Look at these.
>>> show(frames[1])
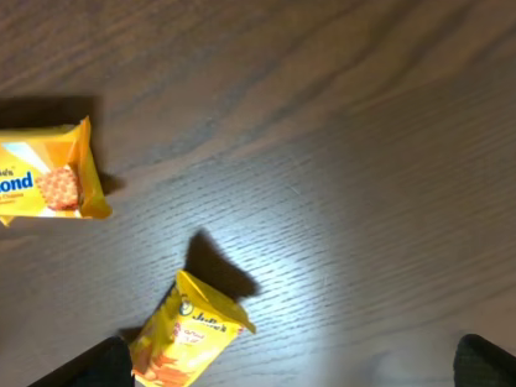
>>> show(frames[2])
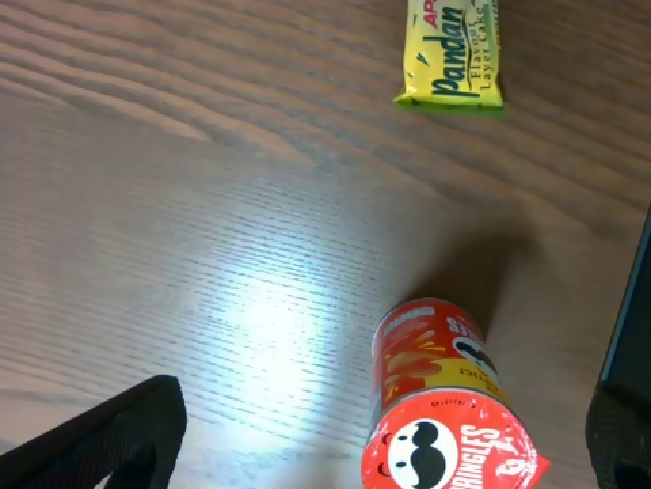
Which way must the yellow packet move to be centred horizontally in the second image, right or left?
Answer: left
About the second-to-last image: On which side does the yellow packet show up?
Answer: left
